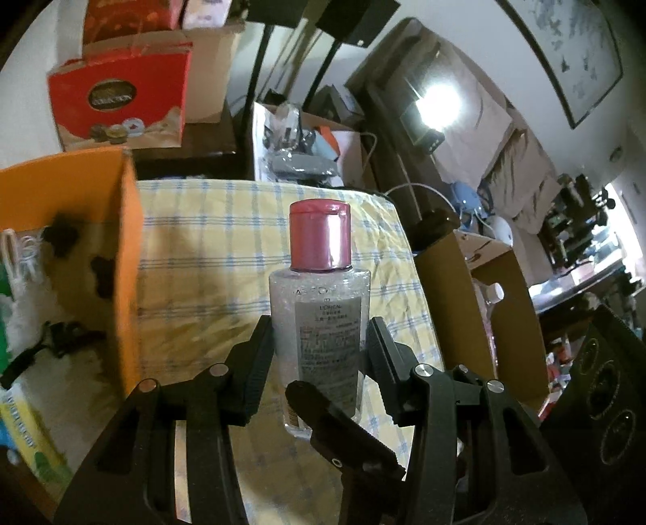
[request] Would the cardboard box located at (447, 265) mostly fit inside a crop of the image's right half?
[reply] yes
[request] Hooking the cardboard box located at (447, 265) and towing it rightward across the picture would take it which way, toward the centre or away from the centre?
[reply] away from the centre
